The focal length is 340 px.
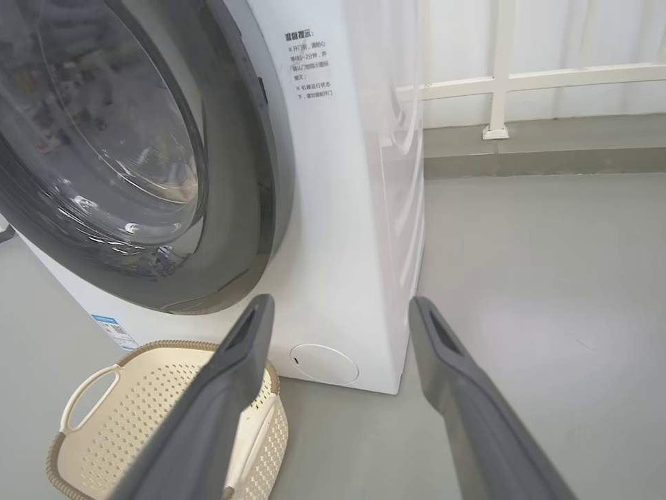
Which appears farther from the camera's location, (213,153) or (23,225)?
(23,225)

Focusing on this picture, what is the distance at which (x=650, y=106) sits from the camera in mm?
932

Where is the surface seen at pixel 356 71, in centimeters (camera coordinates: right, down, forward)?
(1.7, -12.8, 24.2)

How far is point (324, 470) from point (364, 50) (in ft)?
1.583

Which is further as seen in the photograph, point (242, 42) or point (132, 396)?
point (132, 396)

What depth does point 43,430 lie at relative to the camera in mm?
592

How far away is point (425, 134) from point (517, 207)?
39.2 cm

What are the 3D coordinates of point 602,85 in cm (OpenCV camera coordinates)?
(77.0, -46.9, 94.0)

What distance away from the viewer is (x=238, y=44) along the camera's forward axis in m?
0.223

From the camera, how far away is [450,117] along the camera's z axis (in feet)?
3.440

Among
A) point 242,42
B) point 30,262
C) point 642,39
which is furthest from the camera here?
point 30,262

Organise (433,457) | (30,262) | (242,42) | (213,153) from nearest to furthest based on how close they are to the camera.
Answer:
(242,42) → (213,153) → (433,457) → (30,262)

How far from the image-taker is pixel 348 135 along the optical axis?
26.7cm

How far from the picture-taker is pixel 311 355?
0.476 m

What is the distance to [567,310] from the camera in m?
0.571

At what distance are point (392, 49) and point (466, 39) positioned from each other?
760 mm

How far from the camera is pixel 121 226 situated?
0.435 meters

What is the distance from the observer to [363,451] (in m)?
0.454

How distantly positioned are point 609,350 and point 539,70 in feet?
2.605

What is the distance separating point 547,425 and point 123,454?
1.978 ft

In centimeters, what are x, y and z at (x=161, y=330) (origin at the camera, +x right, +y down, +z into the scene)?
(-29.2, 13.7, 57.3)

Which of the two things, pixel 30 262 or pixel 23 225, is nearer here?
pixel 23 225

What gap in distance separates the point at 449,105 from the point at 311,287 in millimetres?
888
